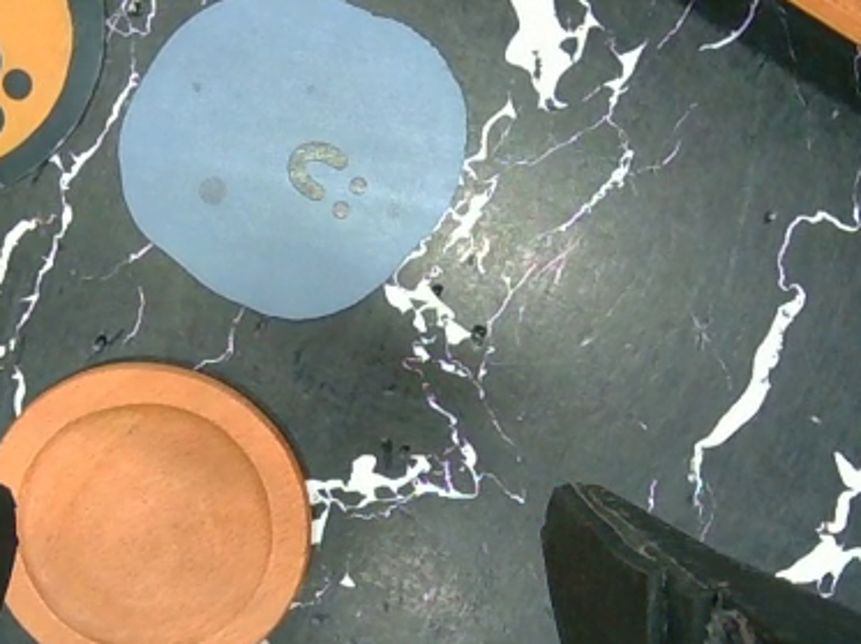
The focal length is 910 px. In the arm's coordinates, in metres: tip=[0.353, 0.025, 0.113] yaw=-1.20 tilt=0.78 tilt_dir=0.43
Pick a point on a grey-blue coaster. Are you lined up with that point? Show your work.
Grey-blue coaster: pixel (292, 135)
Going straight down, the gripper lands at: (308, 420)
Offset right in the image ~ -0.004 m
Offset up in the image ~ 0.076 m
Image right, in the arm's axes = (cos(yaw), sin(yaw)) = (cos(-1.20), sin(-1.20)) = (0.362, -0.932)
Image up, in the arm's axes = (-sin(yaw), cos(yaw)) = (0.932, 0.362)
Move = offset right * image right + offset up * image up = -0.004 * (0.362, -0.932) + 0.076 * (0.932, 0.362) = (0.069, 0.031) m
Goal = tip + move = (0.353, 0.025) + (0.069, 0.031) = (0.422, 0.056) m
Length of the move = sqrt(0.069**2 + 0.031**2) = 0.076 m
Lined up (within 0.02 m)? 0.076 >= 0.02, so no
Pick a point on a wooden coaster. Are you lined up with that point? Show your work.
Wooden coaster: pixel (165, 508)
Going straight down, the gripper lands at: (308, 420)
Offset right in the image ~ -0.038 m
Offset up in the image ~ -0.024 m
Image right, in the arm's axes = (cos(yaw), sin(yaw)) = (cos(-1.20), sin(-1.20)) = (0.362, -0.932)
Image up, in the arm's axes = (-sin(yaw), cos(yaw)) = (0.932, 0.362)
Move = offset right * image right + offset up * image up = -0.038 * (0.362, -0.932) + (-0.024) * (0.932, 0.362) = (-0.036, 0.027) m
Goal = tip + move = (0.353, 0.025) + (-0.036, 0.027) = (0.317, 0.052) m
Length of the move = sqrt((-0.036)**2 + 0.027**2) = 0.045 m
Lined up (within 0.02 m)? 0.045 >= 0.02, so no
